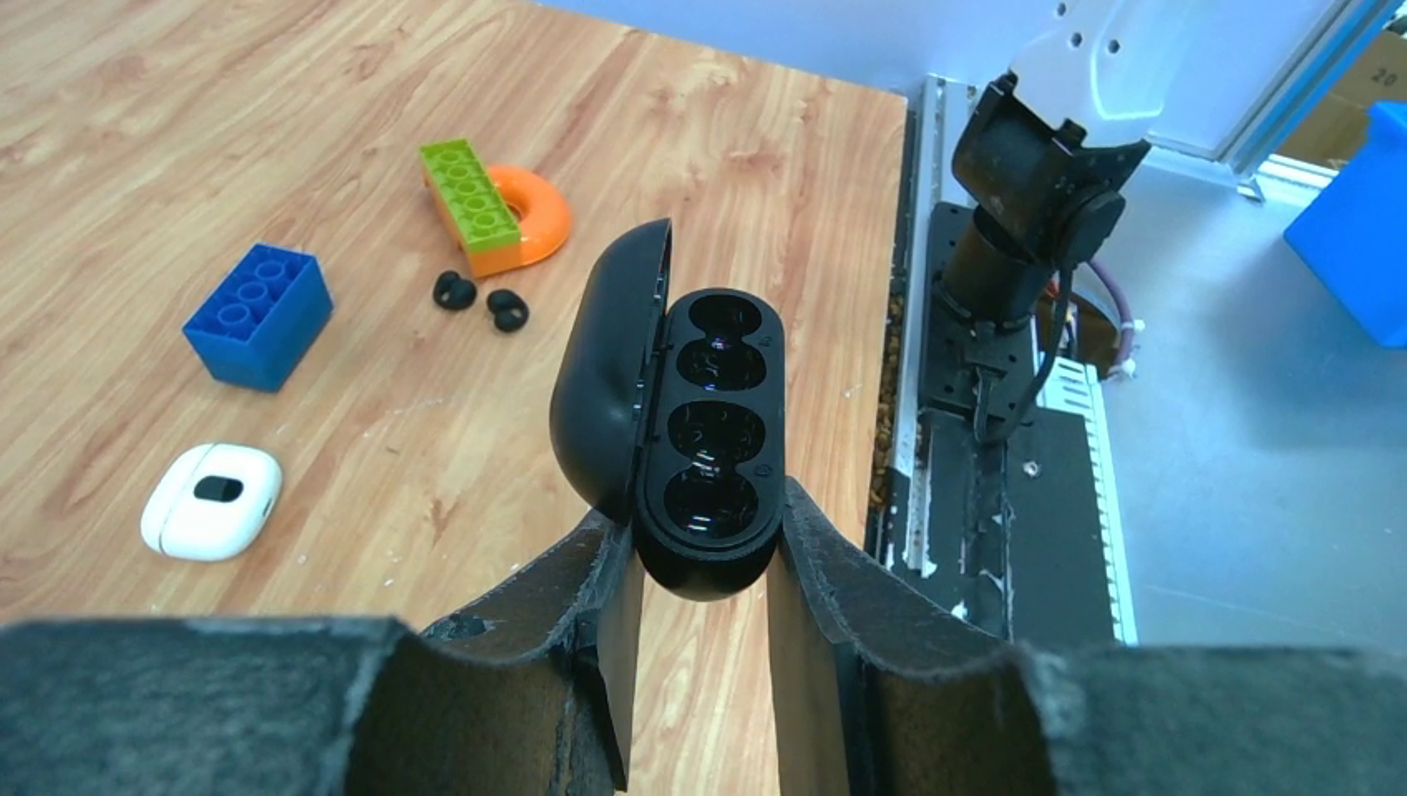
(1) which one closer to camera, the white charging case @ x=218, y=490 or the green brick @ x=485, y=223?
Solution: I'd say the white charging case.
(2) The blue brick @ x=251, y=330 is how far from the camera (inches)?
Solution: About 13.5 in.
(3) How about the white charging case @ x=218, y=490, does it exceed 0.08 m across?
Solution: no
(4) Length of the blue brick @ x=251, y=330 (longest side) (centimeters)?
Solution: It comes to about 7.6 cm.
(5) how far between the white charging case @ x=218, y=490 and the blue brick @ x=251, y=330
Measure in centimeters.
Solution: Somewhere around 8.2 cm.
